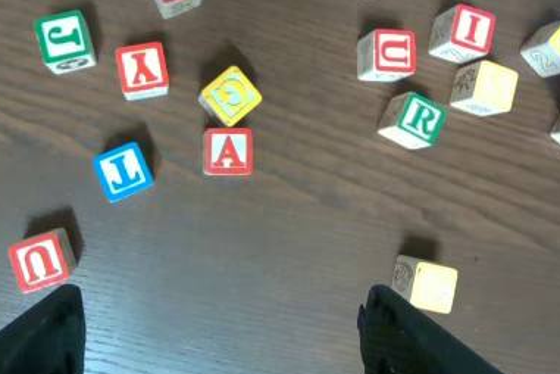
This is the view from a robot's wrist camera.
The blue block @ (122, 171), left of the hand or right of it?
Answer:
Left.
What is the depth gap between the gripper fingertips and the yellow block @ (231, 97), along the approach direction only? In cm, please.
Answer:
22.4 cm.
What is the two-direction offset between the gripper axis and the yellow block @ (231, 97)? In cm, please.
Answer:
Right 0.8 cm, then down 3.9 cm.
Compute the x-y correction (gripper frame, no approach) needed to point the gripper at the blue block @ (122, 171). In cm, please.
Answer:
Left 6.1 cm, then down 7.6 cm.
